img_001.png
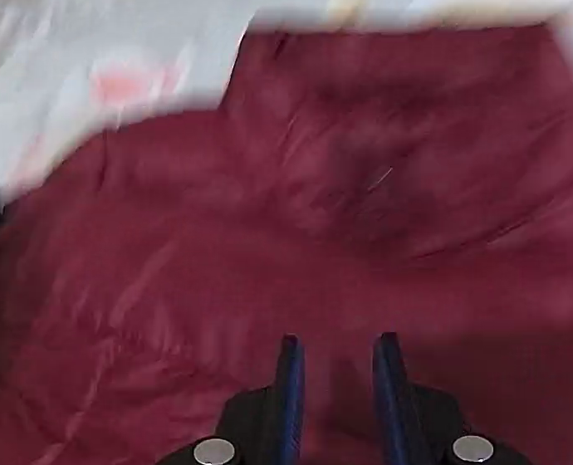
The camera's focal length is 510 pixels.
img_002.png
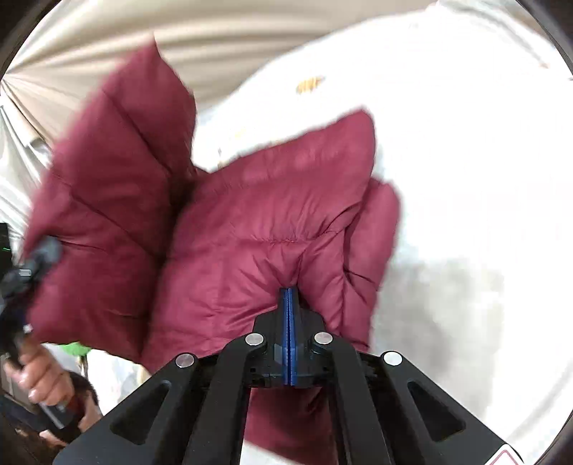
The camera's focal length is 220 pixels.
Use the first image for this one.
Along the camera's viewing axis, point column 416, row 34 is 24.4 cm out.
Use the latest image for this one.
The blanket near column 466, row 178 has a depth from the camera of 12.9 cm.
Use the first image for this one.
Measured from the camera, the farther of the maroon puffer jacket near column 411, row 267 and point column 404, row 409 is the maroon puffer jacket near column 411, row 267.
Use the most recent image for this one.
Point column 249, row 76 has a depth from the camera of 42.2 cm.
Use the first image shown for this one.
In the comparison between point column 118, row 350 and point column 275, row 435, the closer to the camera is point column 275, row 435.
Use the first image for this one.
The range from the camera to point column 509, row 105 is 20.4 cm.
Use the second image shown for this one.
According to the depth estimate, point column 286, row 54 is 37.2 cm from the camera.
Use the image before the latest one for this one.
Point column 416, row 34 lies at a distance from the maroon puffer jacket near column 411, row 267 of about 12.3 cm.
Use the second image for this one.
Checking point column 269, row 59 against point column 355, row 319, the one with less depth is point column 355, row 319.
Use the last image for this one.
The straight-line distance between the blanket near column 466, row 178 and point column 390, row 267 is 10.0 cm.
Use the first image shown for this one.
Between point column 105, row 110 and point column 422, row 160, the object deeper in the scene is point column 105, row 110.
